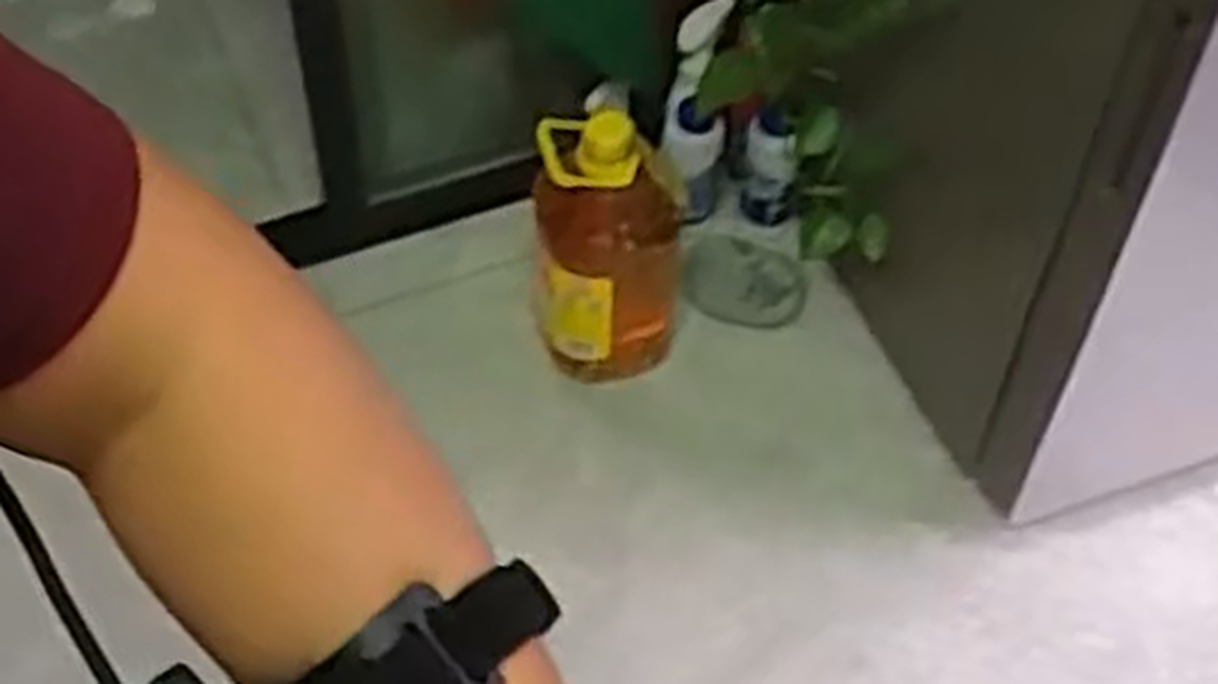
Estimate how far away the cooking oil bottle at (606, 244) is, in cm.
160.3
